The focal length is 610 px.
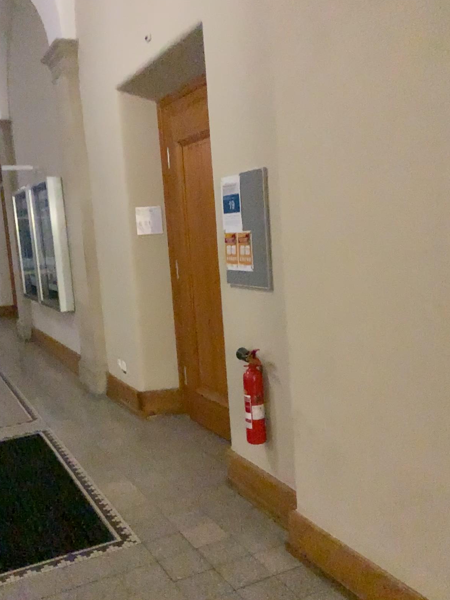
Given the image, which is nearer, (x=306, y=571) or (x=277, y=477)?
(x=306, y=571)

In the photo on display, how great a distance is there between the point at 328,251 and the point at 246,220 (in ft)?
2.69

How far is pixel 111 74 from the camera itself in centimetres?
473

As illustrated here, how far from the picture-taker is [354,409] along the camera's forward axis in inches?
93.4

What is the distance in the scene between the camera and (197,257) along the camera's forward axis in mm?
4619

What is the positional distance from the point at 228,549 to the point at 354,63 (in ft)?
7.17

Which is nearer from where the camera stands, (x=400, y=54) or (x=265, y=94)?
(x=400, y=54)

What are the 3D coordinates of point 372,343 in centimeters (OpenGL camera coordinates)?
(54, -16, -224)

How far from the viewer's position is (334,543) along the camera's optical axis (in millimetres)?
2570

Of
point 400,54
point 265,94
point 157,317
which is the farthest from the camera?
point 157,317

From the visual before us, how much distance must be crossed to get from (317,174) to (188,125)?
88.8 inches

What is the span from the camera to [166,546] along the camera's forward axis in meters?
2.93

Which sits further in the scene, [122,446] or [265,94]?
[122,446]

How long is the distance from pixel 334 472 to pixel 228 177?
1.61 metres

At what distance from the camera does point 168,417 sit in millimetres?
4913

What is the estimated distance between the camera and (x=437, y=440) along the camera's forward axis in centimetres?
201

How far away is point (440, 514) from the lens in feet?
6.67

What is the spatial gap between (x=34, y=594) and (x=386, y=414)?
66.6 inches

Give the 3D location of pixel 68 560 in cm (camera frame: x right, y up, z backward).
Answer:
(-74, -124, -285)

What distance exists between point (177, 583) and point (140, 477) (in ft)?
3.87

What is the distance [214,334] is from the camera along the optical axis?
14.3 feet

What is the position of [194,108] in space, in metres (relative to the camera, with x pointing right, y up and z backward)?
(-0.22, 1.37, -4.36)

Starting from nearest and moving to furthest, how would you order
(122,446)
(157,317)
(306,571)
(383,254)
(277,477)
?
(383,254) → (306,571) → (277,477) → (122,446) → (157,317)
